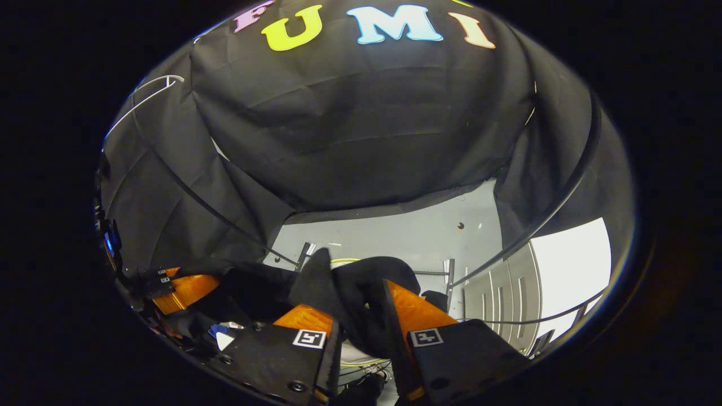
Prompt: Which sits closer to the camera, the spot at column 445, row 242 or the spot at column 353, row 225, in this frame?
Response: The spot at column 445, row 242

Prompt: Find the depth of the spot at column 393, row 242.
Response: 1064 millimeters

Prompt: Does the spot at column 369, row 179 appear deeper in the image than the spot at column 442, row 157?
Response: Yep

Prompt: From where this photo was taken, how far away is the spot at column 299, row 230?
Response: 1313 millimeters

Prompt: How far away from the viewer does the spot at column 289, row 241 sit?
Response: 1274 millimeters

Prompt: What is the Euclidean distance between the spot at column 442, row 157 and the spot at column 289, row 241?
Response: 1226 millimeters

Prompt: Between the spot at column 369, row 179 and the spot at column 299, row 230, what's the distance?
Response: 720 millimeters

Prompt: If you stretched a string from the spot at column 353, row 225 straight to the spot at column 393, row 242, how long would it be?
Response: 314 millimeters

